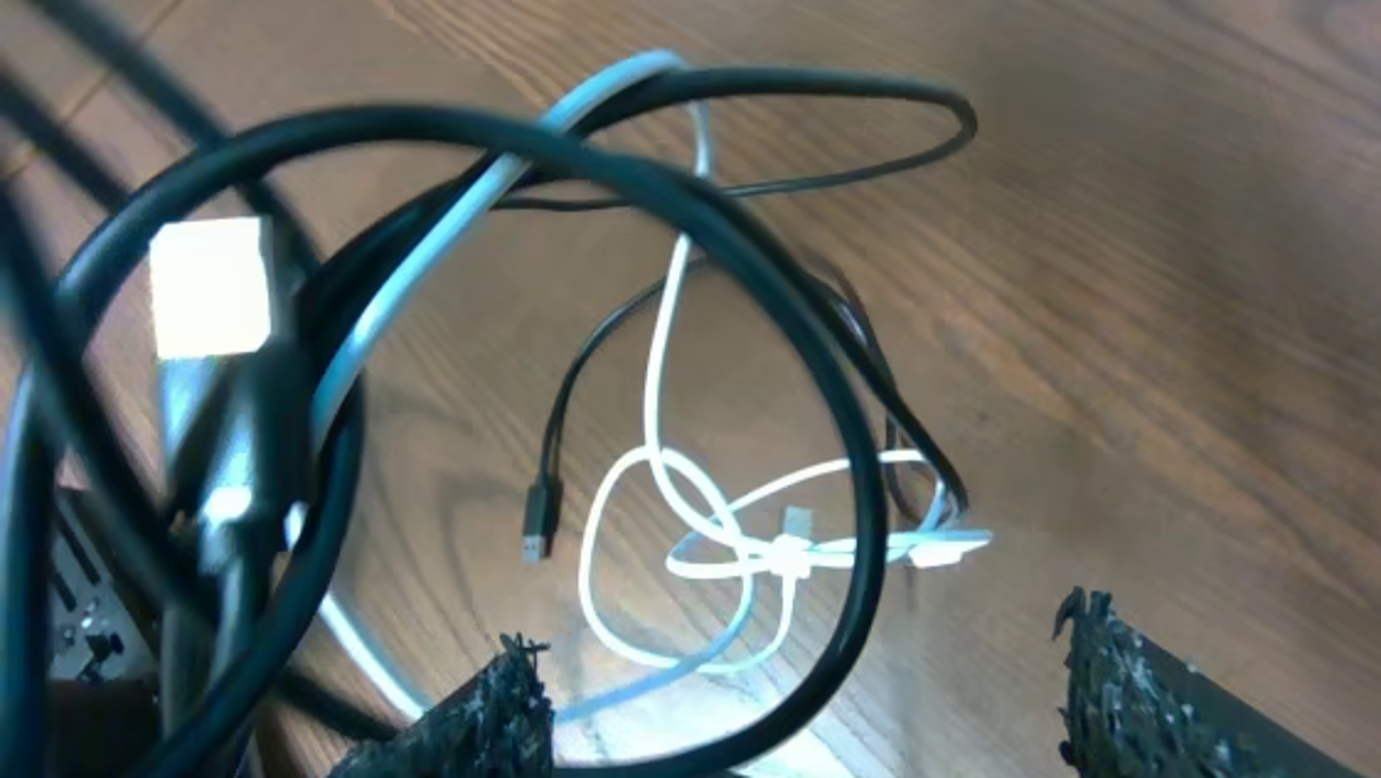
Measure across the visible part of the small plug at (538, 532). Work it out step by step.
Real size: about 4.5 cm
Edges: (535, 563), (546, 478)
Apparent size = sqrt((546 - 535)^2 + (563 - 478)^2) = 86 px
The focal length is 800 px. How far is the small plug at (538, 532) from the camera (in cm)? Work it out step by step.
Depth = focal length * real size / apparent size = 800 * 4.5 / 86 = 41.9 cm
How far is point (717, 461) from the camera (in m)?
0.40
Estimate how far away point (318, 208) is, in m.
0.56
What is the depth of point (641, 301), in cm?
44.8
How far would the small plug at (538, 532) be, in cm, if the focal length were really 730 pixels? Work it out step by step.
Depth = focal length * real size / apparent size = 730 * 4.5 / 86 = 38.2 cm
